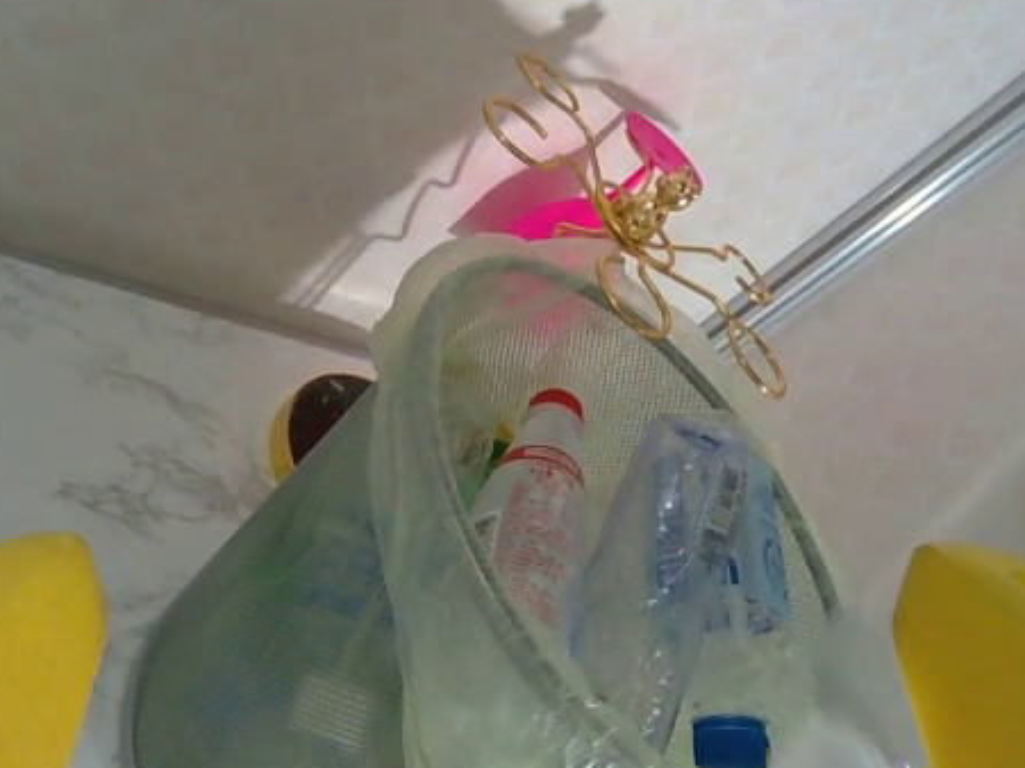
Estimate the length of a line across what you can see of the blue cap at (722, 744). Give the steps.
True size ~ 3.0 cm
Endpoints: (694, 744), (769, 744)
Size in the image = 769 - 694 = 75 px
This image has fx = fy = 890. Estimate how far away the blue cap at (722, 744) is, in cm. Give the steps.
Distance = focal length * true size / size in the image = 890 * 3.0 / 75 = 35.6 cm
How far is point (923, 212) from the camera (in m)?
0.81
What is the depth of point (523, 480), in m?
0.38
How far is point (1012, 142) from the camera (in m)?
0.77
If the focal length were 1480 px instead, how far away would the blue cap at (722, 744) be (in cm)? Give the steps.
Distance = focal length * true size / size in the image = 1480 * 3.0 / 75 = 59.2 cm
